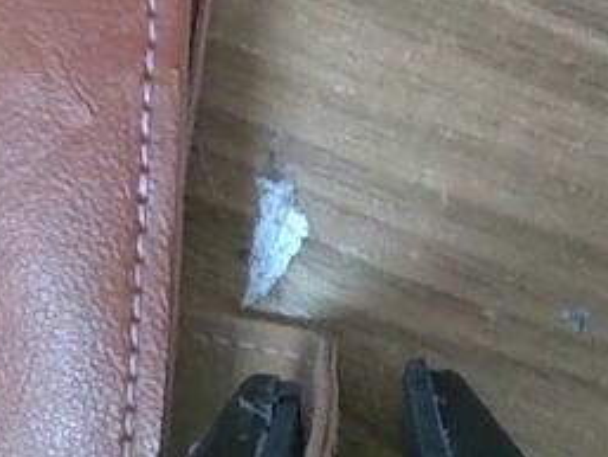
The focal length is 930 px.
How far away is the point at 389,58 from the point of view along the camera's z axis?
0.311 feet

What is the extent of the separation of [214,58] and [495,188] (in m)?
0.03

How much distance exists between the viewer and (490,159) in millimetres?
94

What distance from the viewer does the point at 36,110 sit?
90 mm

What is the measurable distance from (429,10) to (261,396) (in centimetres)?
4.1

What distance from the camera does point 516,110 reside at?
92 millimetres

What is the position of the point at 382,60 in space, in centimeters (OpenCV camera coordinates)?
(0.8, -1.7, 9.5)

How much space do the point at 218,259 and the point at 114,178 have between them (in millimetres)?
18

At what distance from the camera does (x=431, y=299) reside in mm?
98

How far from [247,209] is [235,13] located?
0.02m

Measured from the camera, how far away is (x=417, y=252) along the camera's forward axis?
9.7 centimetres

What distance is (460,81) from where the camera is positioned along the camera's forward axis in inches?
3.66

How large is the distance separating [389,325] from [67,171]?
0.120 feet

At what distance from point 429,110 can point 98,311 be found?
0.126ft

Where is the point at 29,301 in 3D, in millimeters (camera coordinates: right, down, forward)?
(-27, 7, 94)

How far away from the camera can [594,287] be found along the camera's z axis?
3.66 inches

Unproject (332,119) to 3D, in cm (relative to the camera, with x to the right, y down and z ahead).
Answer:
(0.3, -1.2, 9.8)

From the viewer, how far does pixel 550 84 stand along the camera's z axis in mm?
91
